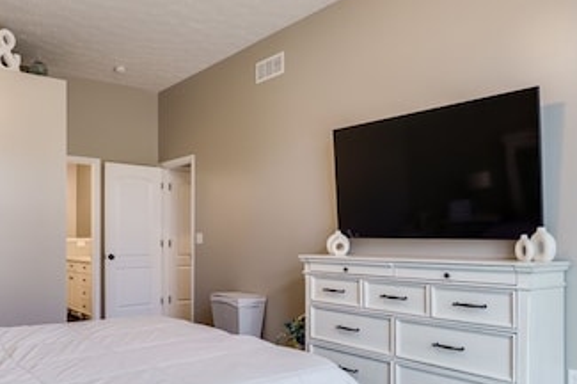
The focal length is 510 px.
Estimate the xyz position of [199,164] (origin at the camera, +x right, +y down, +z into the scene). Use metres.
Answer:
(-1.00, -0.29, 5.54)

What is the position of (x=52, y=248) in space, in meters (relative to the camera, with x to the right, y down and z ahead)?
(-2.06, 0.49, 4.20)

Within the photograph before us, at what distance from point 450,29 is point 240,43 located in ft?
6.91

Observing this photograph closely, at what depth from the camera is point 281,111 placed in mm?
4563

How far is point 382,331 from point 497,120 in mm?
1350

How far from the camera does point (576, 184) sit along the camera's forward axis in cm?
279

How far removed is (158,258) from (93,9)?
300cm

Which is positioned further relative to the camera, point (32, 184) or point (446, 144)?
point (32, 184)

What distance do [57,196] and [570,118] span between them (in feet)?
12.4

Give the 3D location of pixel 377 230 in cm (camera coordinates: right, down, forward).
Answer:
(59, 27, 353)

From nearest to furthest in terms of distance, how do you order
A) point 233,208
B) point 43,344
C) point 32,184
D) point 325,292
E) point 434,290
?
1. point 43,344
2. point 434,290
3. point 325,292
4. point 32,184
5. point 233,208

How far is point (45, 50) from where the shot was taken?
475 cm

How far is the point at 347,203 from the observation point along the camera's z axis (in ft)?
12.2

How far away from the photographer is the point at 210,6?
4.05m

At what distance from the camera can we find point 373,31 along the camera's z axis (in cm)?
383

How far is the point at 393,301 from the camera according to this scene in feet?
9.90

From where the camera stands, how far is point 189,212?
6352 mm

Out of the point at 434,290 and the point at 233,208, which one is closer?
the point at 434,290

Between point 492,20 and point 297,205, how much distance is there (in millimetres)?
1951

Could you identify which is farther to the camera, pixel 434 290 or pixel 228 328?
pixel 228 328

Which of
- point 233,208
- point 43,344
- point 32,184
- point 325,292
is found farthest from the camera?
point 233,208

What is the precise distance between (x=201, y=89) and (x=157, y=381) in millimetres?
4434

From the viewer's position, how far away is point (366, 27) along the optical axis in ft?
12.7
